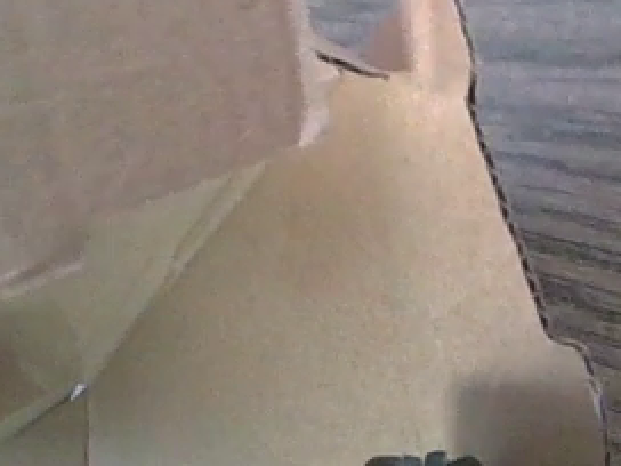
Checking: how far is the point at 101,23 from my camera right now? about 0.076m
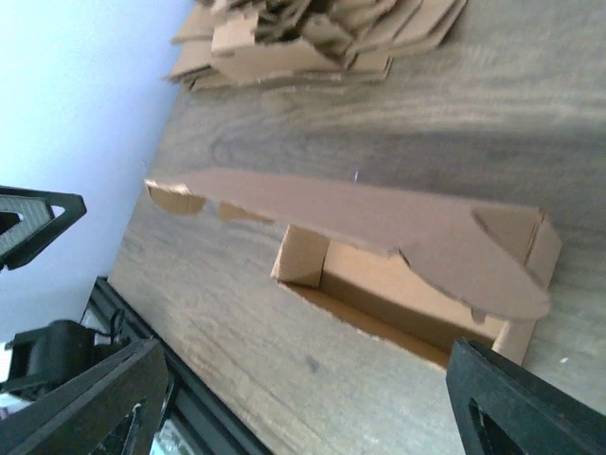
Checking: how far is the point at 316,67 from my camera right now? about 0.375m
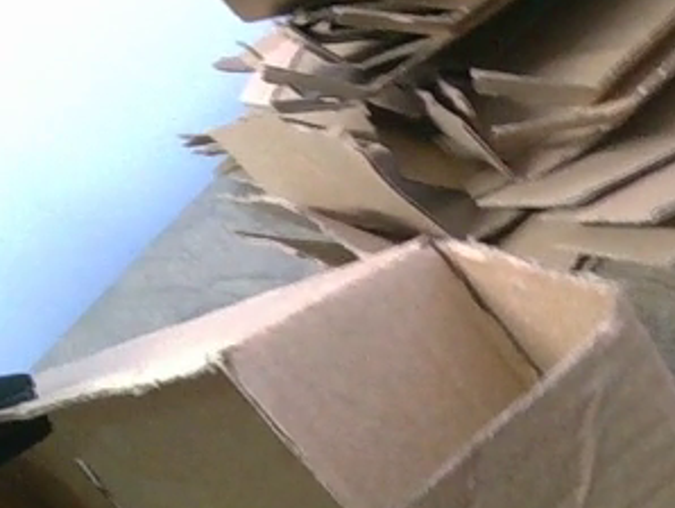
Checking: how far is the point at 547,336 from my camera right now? about 0.127m
